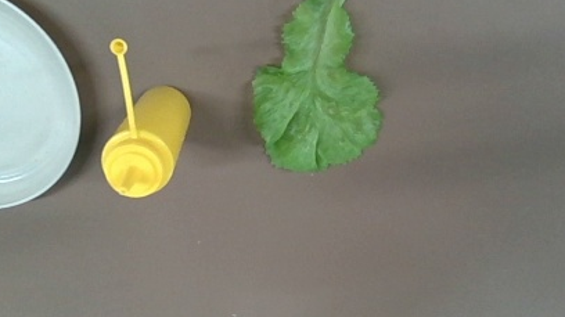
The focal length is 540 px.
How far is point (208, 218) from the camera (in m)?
0.531
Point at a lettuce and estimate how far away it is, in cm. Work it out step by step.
Location: (315, 103)
Edges: (292, 11), (331, 165)
Span in pixels = √((331 − 292)² + (165 − 11)²) = 159 px
Actual span ≈ 14.3 cm
Depth = focal length × actual span / span in pixels = 540 × 14.3 / 159 = 48.6 cm
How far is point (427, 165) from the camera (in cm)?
51.8
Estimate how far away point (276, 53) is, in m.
0.471
